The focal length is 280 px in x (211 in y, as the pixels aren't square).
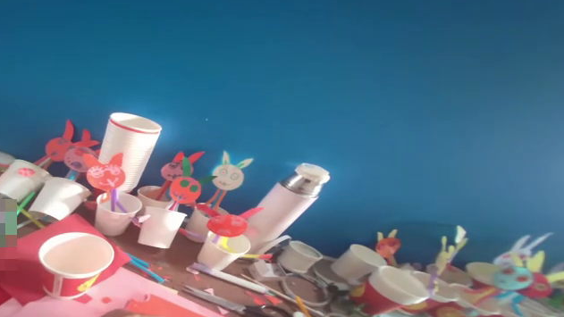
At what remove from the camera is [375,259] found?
569mm

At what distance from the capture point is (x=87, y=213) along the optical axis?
14.13 inches

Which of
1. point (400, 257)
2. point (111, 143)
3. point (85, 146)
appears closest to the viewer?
point (111, 143)

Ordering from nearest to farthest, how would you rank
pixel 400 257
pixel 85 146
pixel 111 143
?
1. pixel 111 143
2. pixel 85 146
3. pixel 400 257

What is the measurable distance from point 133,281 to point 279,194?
0.867 ft

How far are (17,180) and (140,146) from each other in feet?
0.640

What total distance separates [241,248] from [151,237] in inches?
5.46

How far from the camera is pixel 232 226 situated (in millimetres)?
368

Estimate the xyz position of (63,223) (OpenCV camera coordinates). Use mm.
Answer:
(-301, 114, 313)

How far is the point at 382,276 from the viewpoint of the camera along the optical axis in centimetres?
47.1

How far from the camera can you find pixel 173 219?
15.38 inches

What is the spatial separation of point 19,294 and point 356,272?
21.95 inches

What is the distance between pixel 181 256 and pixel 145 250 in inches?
2.47

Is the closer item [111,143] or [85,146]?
[111,143]

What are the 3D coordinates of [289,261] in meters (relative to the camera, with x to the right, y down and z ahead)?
(0.017, 0.244, 0.504)

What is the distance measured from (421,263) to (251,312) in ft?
1.387

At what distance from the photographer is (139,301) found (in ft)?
0.909

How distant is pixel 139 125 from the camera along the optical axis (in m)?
0.374

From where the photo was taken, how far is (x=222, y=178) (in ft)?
1.535

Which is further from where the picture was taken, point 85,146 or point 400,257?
point 400,257

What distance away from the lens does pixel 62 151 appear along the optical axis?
38.6cm

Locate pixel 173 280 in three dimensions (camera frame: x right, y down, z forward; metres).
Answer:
(-0.145, 0.226, 0.345)
